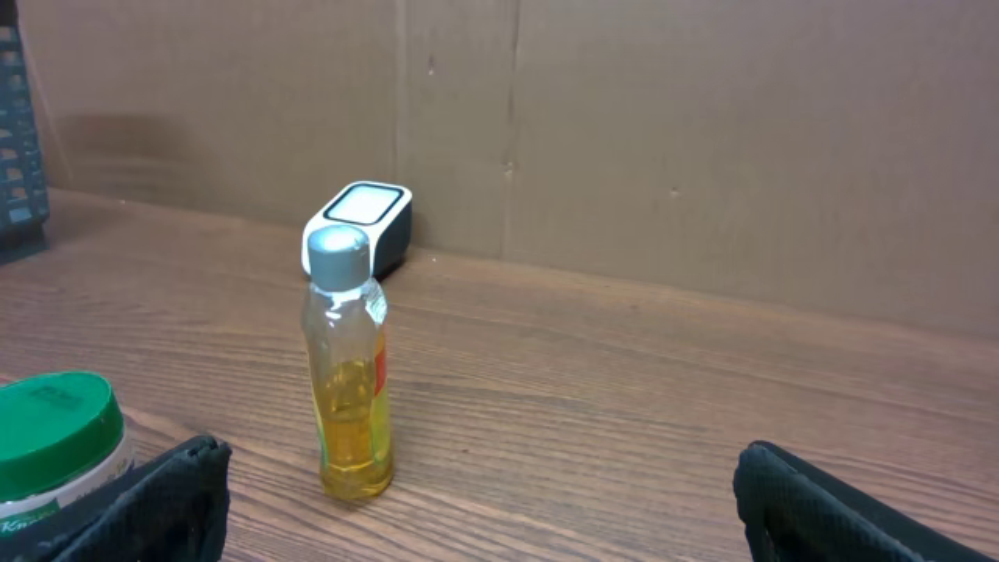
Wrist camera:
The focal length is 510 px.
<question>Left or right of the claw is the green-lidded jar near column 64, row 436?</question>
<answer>Left for the green-lidded jar near column 64, row 436.</answer>
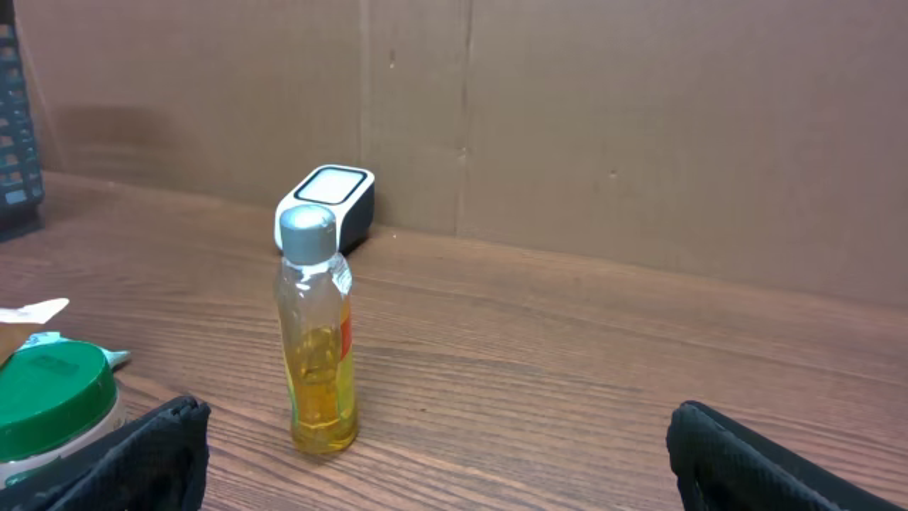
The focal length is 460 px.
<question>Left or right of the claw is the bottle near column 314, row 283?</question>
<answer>Left for the bottle near column 314, row 283.</answer>
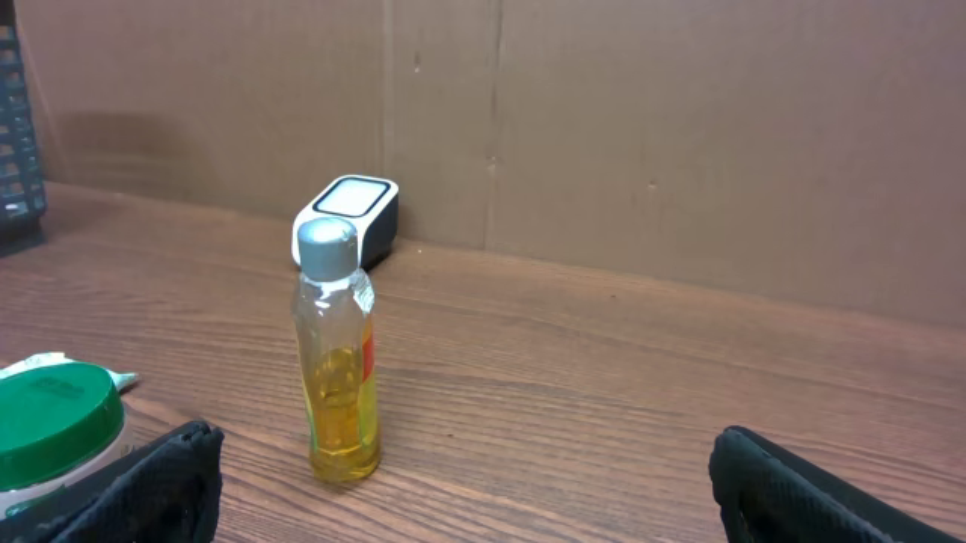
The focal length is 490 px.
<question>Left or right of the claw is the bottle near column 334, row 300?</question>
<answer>Left for the bottle near column 334, row 300.</answer>
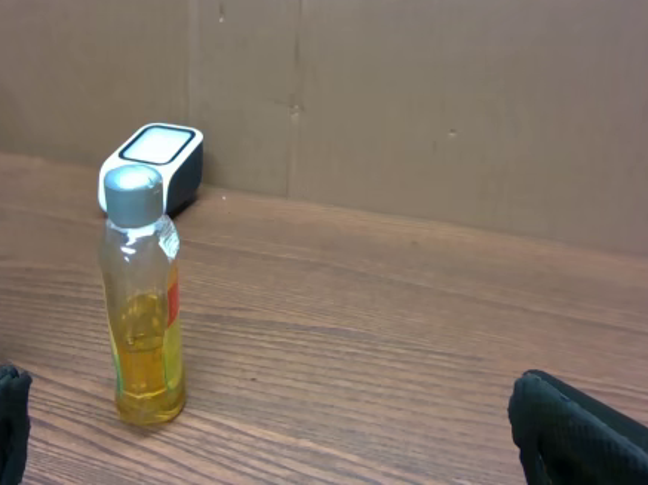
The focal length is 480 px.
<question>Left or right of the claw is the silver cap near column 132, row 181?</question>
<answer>Left for the silver cap near column 132, row 181.</answer>
